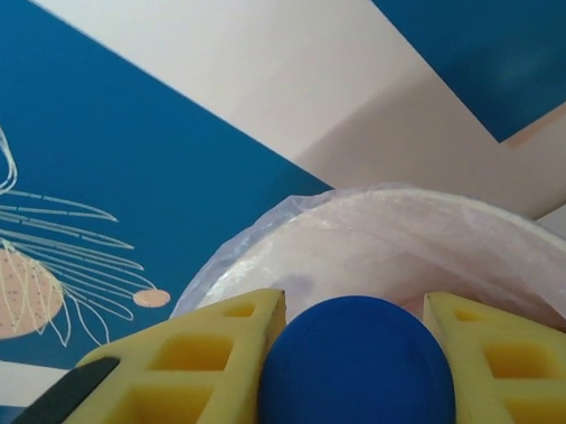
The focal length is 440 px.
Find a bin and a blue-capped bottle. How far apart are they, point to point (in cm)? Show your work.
Bin: at (475, 228), depth: about 16.6 cm
Blue-capped bottle: at (355, 368), depth: about 6.9 cm
Gap across the image: about 4.7 cm
Depth gap = 16.6 - 6.9 = 9.7 cm
Straight-line distance = sqrt(gap across the image^2 + depth gap^2) = sqrt(4.7^2 + 9.7^2) = 10.8 cm
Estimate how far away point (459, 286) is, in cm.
23.8
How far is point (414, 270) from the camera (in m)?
0.240
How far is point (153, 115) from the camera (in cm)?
28.0
